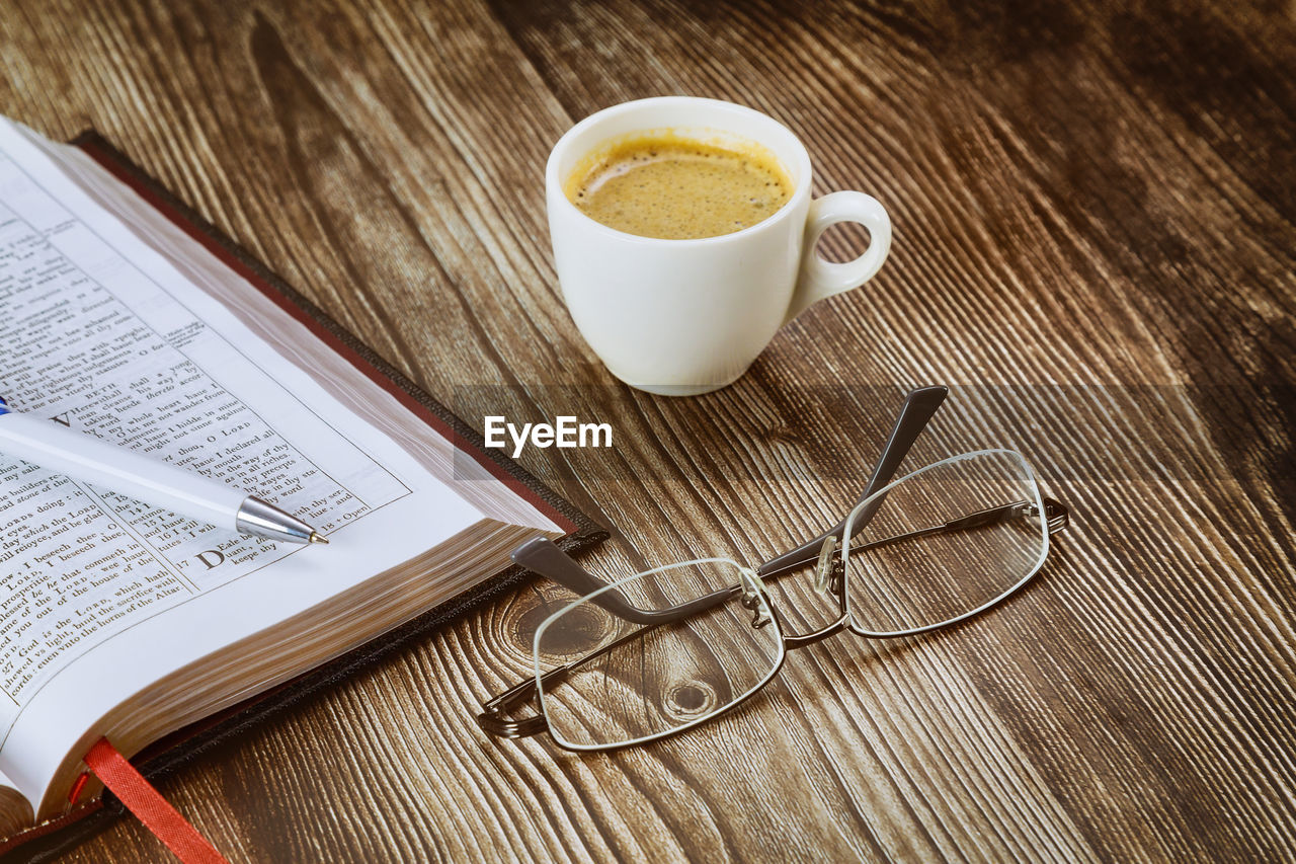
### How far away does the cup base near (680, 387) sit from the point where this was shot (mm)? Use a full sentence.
The cup base near (680, 387) sits 387 millimetres from the camera.

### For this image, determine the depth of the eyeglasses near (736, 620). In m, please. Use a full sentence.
The eyeglasses near (736, 620) has a depth from the camera of 0.333 metres.

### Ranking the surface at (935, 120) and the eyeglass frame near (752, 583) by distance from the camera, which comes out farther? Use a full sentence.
Of the surface at (935, 120) and the eyeglass frame near (752, 583), the one with the larger depth is the surface at (935, 120).

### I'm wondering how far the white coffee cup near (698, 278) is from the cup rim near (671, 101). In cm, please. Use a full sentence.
In the real scene, the cup rim near (671, 101) and the white coffee cup near (698, 278) are separated by 5.9 centimetres, point to point.

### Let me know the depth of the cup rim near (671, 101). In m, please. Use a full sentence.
The cup rim near (671, 101) sits 0.381 metres from the camera.

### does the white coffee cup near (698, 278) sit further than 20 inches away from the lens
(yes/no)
No

